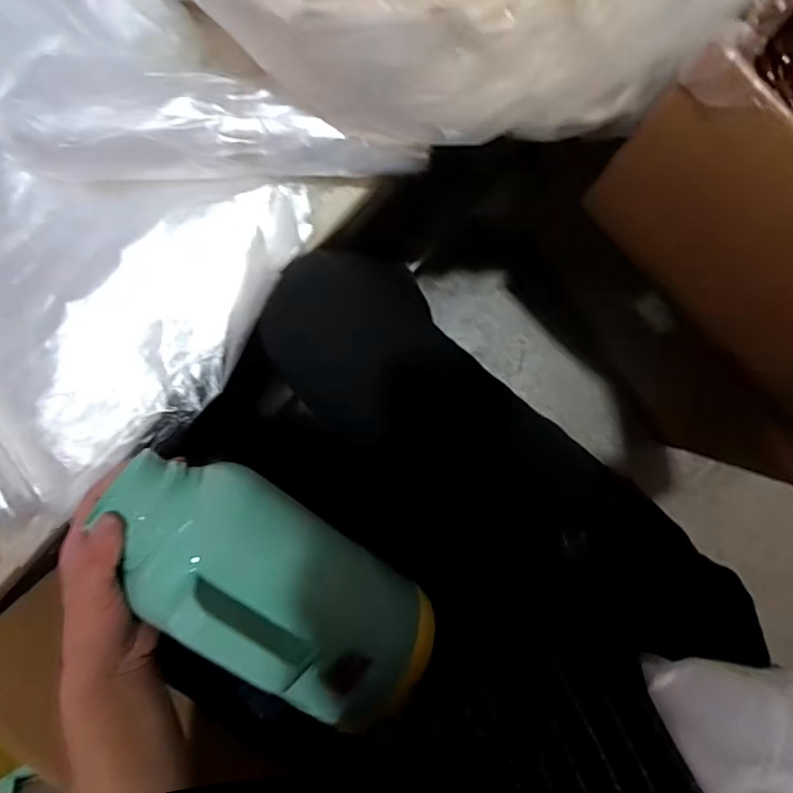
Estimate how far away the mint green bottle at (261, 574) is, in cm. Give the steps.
Edges: (110, 484), (407, 692)
Physical size ~ 26.5 cm
Apparent size = sqrt((407 - 110)**2 + (692 - 484)**2) = 363 px
Focal length ~ 570 px
Depth = focal length * physical size / apparent size = 570 * 26.5 / 363 = 41.6 cm
